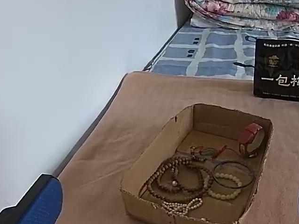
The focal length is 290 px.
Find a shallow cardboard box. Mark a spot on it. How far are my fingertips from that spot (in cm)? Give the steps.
Where the fingertips would meet: at (177, 172), depth ≈ 13.1 cm
Shallow cardboard box: at (177, 218), depth ≈ 33.7 cm
Forward = object depth - fingertip depth = 33.7 - 13.1 = 20.6 cm
Right of the fingertips ≈ 0.0 cm
Down from the fingertips ≈ 11.7 cm
Distance = sqrt(forward^2 + right^2 + down^2) = sqrt(20.6^2 + 0.0^2 + 11.7^2) = 23.7 cm
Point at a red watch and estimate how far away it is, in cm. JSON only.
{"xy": [251, 135], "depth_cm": 48.0}
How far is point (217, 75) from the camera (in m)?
0.855
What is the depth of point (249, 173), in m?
0.468
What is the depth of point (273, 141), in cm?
55.1
